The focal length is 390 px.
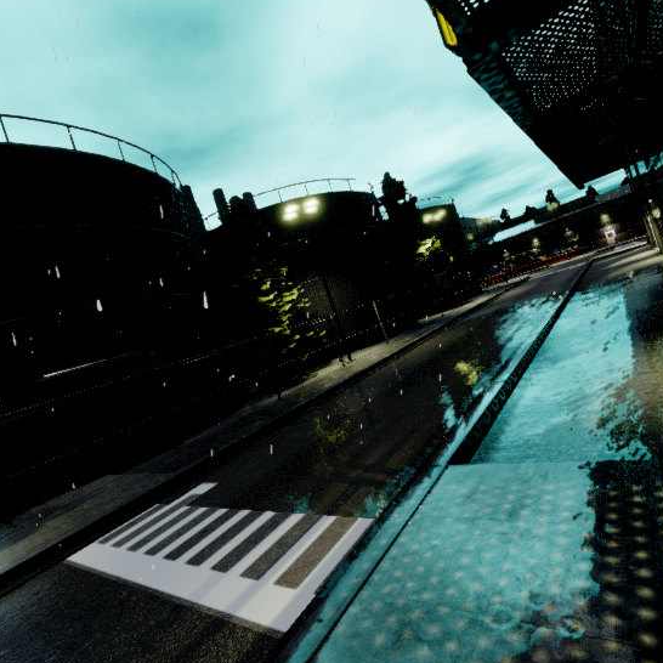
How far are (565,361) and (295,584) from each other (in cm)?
929

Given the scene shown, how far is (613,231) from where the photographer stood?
70.1 m

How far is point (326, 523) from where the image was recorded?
596 centimetres

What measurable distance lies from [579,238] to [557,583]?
3344 inches

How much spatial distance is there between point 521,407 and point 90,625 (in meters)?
8.26

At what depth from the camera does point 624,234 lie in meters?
69.2

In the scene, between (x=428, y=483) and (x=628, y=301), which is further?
(x=628, y=301)

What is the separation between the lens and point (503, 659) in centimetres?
274

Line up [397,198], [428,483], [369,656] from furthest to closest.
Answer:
[397,198]
[428,483]
[369,656]

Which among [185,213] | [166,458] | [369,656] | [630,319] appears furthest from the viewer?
[185,213]

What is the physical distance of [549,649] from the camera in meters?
2.70

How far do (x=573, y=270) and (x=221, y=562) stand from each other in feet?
146

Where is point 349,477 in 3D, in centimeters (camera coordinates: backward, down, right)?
(-733, 273, 34)

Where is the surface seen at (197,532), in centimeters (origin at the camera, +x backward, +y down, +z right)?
(-725, 363, -242)

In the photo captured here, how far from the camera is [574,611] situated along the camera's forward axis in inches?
114

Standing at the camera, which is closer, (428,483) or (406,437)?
(428,483)

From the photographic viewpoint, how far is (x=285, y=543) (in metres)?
5.81

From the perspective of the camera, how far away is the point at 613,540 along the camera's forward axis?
3.40 m

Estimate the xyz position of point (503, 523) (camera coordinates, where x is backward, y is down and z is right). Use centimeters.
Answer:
(-413, 204, 183)

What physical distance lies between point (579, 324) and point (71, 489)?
1894 centimetres

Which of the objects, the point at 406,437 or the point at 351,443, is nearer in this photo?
the point at 406,437

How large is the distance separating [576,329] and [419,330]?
15.7m

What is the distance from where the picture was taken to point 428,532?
4.44m
